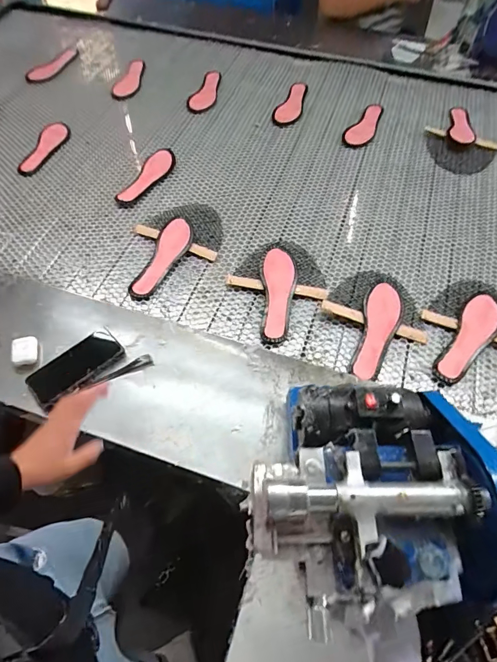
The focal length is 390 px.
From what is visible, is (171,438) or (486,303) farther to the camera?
(486,303)

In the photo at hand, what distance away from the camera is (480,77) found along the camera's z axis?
1330 millimetres

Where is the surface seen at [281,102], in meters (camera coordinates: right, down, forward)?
(0.104, -0.723, 1.247)

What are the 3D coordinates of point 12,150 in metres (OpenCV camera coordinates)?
(-0.669, -0.514, 1.117)

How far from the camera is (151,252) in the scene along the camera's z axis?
0.906 m

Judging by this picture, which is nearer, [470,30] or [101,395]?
[101,395]

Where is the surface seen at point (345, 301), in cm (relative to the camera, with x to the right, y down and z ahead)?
(20.8, -6.3, 84.7)

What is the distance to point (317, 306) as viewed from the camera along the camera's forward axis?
0.834 metres

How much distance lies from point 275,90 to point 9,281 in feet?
3.260

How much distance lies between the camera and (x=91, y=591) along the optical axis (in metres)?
0.404

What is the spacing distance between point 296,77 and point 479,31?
1.858 feet

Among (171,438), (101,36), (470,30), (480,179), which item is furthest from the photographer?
(101,36)

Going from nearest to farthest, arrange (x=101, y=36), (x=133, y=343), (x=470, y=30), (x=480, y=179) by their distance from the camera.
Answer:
(x=133, y=343) < (x=480, y=179) < (x=470, y=30) < (x=101, y=36)

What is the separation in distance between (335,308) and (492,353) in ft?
1.046

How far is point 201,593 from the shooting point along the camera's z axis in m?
1.148

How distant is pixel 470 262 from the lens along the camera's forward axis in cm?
90.9

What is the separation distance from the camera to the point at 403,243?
3.083 ft

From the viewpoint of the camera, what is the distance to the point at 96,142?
110.6 cm

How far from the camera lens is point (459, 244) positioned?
938mm

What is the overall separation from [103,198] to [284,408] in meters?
0.722

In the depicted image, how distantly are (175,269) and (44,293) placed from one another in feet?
0.894

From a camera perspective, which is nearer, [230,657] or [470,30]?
[230,657]

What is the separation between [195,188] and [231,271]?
0.294m
